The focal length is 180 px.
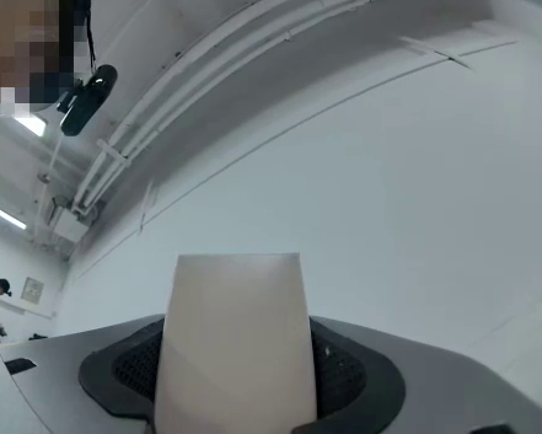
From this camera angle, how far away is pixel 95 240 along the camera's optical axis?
6.824ft

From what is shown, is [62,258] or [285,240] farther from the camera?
[62,258]

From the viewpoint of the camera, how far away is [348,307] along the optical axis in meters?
0.452

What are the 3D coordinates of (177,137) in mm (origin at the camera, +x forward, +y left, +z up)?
(1918, 1067, 969)

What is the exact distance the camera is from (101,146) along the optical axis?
1.191 meters

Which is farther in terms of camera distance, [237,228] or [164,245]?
[164,245]

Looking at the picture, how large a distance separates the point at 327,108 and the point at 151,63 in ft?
6.660

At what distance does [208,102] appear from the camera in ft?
6.251

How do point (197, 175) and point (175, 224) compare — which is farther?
point (197, 175)

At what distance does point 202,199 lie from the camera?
3.298ft

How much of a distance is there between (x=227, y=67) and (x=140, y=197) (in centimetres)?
153.1

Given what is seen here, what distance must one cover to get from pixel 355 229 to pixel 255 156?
63.2 cm

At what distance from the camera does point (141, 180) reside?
1.935m

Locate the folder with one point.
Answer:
(235,380)

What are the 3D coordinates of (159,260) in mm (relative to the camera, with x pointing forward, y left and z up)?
(954, 658, -258)

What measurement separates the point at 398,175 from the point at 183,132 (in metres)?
2.087

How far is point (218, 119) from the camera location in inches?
60.82

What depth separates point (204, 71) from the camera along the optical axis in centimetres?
101.8
